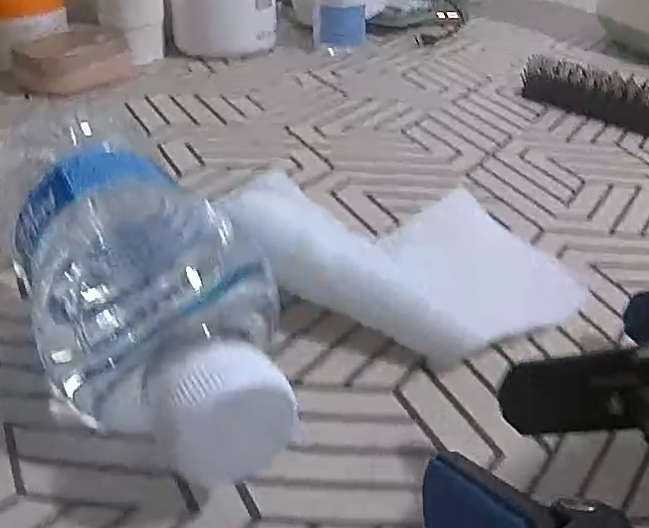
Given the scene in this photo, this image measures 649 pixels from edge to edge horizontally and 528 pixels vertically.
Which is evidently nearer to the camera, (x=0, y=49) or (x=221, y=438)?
(x=221, y=438)

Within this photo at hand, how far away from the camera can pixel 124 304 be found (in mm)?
151

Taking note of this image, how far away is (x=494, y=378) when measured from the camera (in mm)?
199

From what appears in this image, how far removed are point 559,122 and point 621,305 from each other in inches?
6.94

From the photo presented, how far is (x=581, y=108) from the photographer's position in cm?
40.1

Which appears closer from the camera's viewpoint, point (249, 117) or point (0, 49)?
point (249, 117)

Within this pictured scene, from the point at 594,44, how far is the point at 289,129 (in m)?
0.342

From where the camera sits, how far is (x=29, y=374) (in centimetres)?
18.9

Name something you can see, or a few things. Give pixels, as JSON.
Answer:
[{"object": "white cloth", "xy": [416, 271]}, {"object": "clear plastic water bottle", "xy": [122, 271]}]

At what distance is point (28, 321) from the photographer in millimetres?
210

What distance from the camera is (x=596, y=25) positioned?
0.629 metres

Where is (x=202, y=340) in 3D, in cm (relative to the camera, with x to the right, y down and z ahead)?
(-2.5, 1.5, 14.9)

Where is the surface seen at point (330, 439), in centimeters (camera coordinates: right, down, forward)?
(0.2, 4.2, 17.7)

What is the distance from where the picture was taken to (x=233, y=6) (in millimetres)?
459

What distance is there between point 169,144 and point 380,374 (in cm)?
17.8

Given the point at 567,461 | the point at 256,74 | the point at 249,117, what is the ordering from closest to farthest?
1. the point at 567,461
2. the point at 249,117
3. the point at 256,74

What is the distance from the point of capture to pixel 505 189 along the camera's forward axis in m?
0.306
